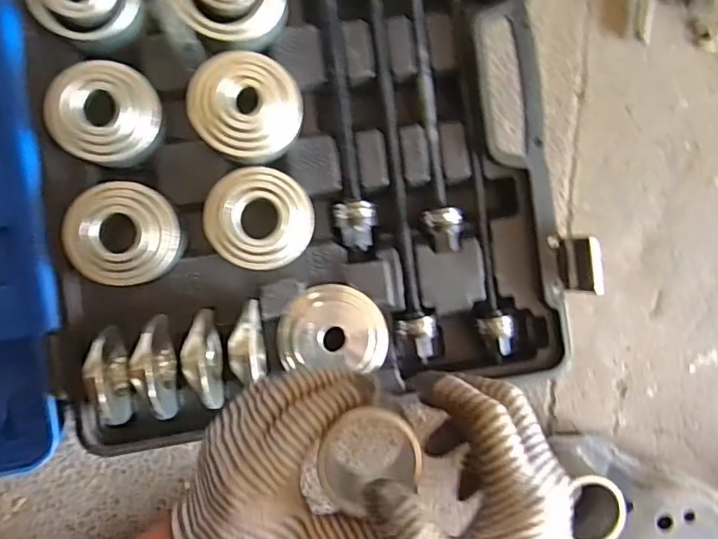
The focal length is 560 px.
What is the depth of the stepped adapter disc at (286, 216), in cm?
43.1
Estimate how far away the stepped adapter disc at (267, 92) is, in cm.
42.6
